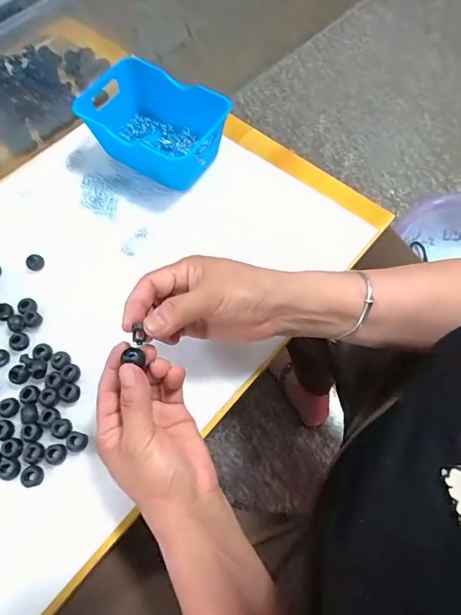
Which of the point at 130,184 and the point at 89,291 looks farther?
the point at 130,184

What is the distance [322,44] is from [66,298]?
1245 mm

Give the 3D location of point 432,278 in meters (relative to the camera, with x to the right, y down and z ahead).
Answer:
(0.172, -0.024, 0.345)

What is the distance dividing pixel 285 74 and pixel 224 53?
49.7 centimetres

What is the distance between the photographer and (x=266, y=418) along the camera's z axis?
0.861m

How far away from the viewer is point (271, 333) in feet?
1.076

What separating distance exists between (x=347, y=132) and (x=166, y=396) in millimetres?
1087

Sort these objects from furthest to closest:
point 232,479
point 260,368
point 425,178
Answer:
point 425,178
point 232,479
point 260,368

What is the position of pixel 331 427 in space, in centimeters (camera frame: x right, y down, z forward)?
(20.9, 24.8, 84.2)

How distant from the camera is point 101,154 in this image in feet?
1.611

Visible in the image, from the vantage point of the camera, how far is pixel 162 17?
1.503 m

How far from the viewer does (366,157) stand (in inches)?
44.54

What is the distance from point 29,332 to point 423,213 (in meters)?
0.652

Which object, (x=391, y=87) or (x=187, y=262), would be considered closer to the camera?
(x=187, y=262)

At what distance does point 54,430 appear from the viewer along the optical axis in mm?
358

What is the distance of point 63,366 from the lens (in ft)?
1.249

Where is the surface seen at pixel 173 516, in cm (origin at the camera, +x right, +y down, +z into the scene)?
(-3.8, 14.0, 27.3)

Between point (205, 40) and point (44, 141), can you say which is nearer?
point (44, 141)

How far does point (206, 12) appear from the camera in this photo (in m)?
1.420

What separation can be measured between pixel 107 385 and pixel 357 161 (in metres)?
1.043

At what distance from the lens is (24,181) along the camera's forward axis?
1.620 feet

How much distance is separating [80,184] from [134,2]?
1408mm

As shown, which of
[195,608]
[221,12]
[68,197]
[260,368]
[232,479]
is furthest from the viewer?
[221,12]
